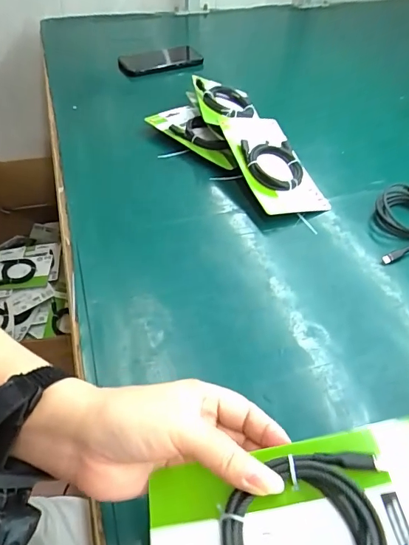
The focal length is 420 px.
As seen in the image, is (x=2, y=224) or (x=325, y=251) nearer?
(x=325, y=251)

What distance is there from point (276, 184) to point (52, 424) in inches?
16.35

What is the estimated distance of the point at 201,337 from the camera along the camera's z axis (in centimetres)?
41.7

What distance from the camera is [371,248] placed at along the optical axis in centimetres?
50.4

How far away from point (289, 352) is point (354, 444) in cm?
16.4

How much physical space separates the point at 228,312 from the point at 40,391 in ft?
0.739

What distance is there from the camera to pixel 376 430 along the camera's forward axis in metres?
0.243

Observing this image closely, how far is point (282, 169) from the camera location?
0.581m

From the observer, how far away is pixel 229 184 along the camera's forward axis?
1.895 feet

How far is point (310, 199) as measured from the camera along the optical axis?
550 mm

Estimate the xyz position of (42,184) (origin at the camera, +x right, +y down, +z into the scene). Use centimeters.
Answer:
(-44.7, -24.3, 116.0)

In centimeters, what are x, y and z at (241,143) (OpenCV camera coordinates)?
(5.1, -17.5, 57.2)

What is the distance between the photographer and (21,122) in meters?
1.215

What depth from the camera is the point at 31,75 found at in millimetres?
1109

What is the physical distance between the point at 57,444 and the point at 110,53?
3.864 ft

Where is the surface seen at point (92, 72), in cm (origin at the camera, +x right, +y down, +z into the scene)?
(-32.9, -58.7, 123.5)

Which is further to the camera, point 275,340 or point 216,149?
point 216,149

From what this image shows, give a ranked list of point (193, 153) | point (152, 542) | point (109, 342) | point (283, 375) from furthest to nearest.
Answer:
1. point (193, 153)
2. point (109, 342)
3. point (283, 375)
4. point (152, 542)

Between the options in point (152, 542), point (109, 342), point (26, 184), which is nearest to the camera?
point (152, 542)

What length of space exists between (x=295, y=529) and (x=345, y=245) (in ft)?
1.102

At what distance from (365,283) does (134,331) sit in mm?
254

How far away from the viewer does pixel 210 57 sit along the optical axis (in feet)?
3.929

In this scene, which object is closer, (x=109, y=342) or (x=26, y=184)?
(x=109, y=342)
